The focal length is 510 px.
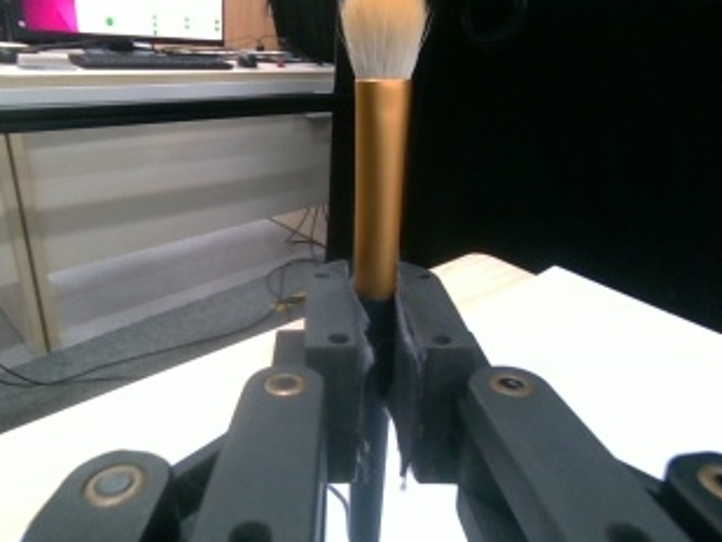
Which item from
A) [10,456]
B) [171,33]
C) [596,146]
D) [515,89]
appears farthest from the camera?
[171,33]

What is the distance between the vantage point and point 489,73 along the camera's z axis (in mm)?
1381

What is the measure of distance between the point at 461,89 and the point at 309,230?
3.024 feet

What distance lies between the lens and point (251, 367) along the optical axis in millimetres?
415

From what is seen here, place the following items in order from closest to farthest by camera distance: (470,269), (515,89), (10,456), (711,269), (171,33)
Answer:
(10,456) < (470,269) < (711,269) < (515,89) < (171,33)

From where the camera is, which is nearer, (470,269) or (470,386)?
(470,386)

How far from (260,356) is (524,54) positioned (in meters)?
1.169

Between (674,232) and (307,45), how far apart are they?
58.18 inches

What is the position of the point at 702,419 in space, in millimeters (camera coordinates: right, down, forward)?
(258, 113, 404)

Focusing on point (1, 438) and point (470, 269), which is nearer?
point (1, 438)

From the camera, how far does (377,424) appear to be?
9.9 cm

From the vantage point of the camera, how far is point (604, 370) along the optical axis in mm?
446

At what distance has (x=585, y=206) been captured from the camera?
1.250 m

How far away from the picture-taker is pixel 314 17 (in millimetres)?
1939

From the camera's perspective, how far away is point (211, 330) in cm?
159.3

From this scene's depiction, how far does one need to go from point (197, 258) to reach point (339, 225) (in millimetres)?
672

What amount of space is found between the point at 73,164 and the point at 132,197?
7.37 inches

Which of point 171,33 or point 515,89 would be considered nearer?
point 515,89

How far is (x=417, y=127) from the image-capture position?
1.413 metres

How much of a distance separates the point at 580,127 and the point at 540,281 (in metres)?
0.784

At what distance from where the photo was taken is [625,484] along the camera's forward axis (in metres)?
0.053

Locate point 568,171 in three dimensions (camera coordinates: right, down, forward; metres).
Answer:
(0.497, -0.239, 1.261)

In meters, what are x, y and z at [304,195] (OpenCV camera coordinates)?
(-0.213, -0.284, 1.888)
